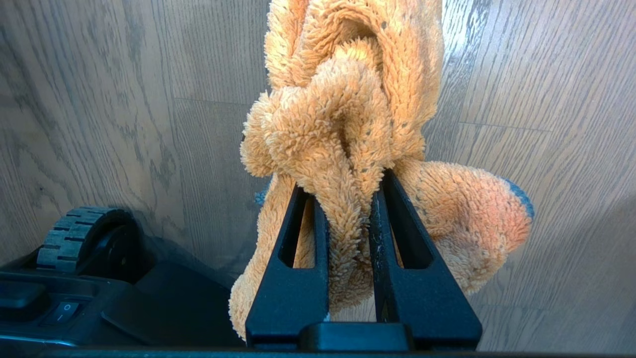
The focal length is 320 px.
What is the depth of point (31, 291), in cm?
31.4
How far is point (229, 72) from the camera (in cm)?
41.1
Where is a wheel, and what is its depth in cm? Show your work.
Location: (80, 229)
Edges: (64, 216), (91, 251)
Apparent span = sqrt((91 - 64)^2 + (251 - 216)^2) = 44 px
Actual span: about 5.9 cm
Distance = focal length * actual span / apparent span = 320 * 5.9 / 44 = 42.9 cm
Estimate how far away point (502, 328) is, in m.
0.584
